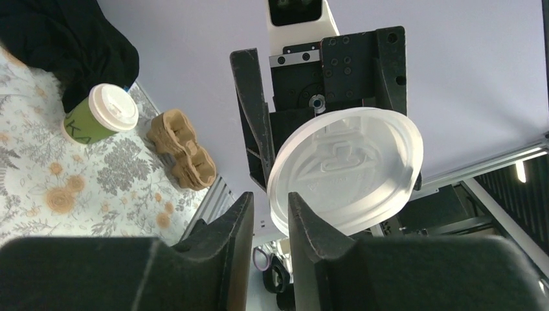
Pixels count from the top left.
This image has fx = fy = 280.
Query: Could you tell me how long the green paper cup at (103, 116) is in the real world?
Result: 12.4 cm
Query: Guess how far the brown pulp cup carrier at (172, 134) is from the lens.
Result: 66.6 cm
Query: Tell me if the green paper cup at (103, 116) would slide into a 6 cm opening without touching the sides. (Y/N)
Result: N
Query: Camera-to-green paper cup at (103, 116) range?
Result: 46.1 cm
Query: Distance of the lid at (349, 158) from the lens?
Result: 15.6 cm
